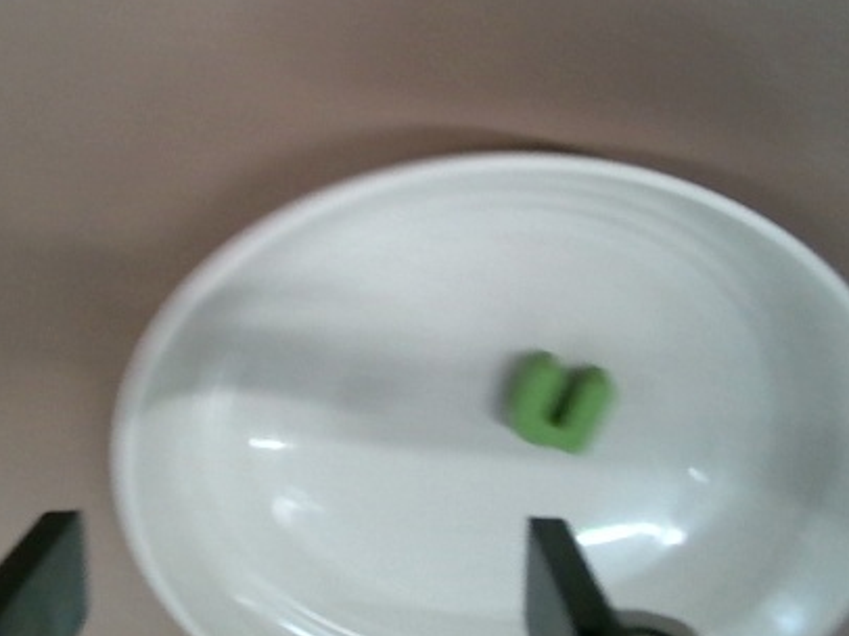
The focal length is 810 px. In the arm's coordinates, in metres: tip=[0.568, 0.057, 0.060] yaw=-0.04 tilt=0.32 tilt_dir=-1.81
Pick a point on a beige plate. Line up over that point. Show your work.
Beige plate: pixel (297, 429)
Where the gripper would land: (336, 378)
Error right in the image ≈ -0.011 m
Error up in the image ≈ -0.017 m
Image right, in the arm's axes = (cos(yaw), sin(yaw)) = (cos(-0.04), sin(-0.04)) = (0.999, -0.040)
Image up, in the arm's axes = (-sin(yaw), cos(yaw)) = (0.040, 0.999)
Move = error right × image right + error up × image up = -0.011 × (0.999, -0.040) + (-0.017) × (0.040, 0.999) = (-0.012, -0.017) m
New position = tip + move = (0.568, 0.057) + (-0.012, -0.017) = (0.556, 0.040) m
Length of the move = √((-0.012)² + (-0.017)²) = 0.021 m
Lined up to begin with (within 0.02 m)? 0.021 ≥ 0.02, so no
